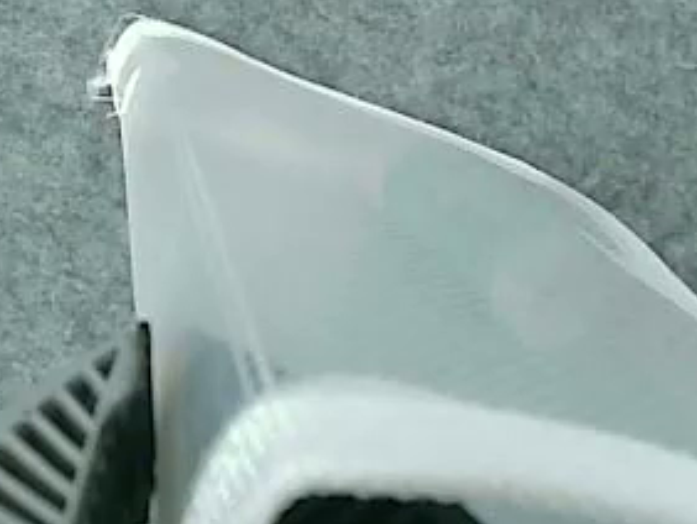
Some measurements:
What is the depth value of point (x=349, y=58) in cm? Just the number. 28.4
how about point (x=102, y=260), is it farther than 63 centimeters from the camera Nope
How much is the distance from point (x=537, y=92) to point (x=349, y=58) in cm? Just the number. 5.1
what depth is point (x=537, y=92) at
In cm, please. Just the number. 29.4
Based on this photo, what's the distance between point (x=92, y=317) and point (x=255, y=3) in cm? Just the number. 9.0
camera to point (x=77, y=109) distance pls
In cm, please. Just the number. 26.8
